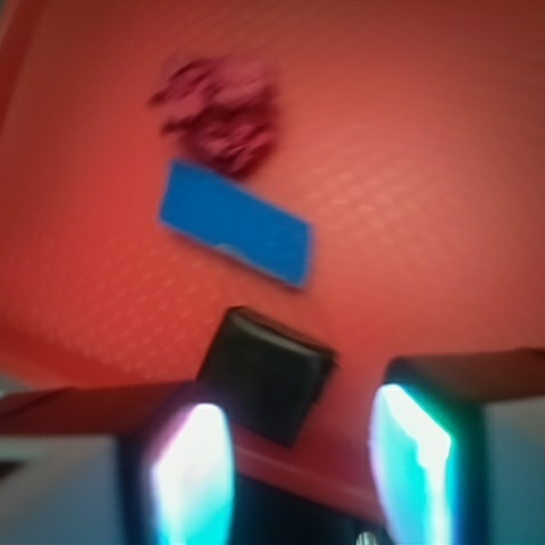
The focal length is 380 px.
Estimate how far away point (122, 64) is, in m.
0.179
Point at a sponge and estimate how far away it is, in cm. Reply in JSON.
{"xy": [236, 237], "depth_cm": 14.5}
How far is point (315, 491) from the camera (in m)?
0.143
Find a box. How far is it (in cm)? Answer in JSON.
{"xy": [265, 372], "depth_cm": 14.3}
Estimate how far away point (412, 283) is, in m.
0.157
